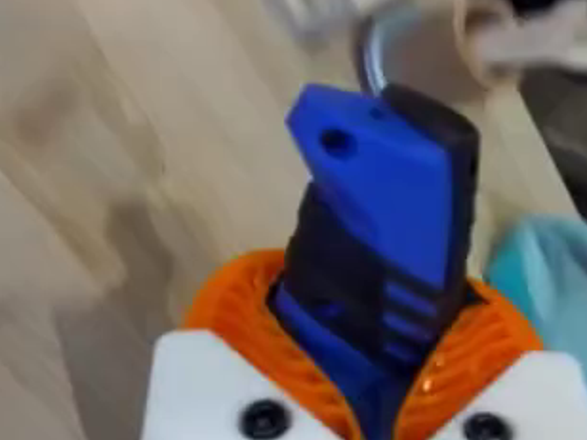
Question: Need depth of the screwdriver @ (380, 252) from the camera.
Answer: Approximately 13.7 centimeters

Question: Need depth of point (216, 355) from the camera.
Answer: Approximately 13.6 centimeters

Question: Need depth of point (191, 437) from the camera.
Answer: Approximately 14.0 centimeters

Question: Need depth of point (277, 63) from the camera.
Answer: Approximately 36.6 centimeters

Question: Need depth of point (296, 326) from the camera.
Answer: Approximately 15.2 centimeters

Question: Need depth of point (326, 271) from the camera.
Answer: Approximately 14.5 centimeters

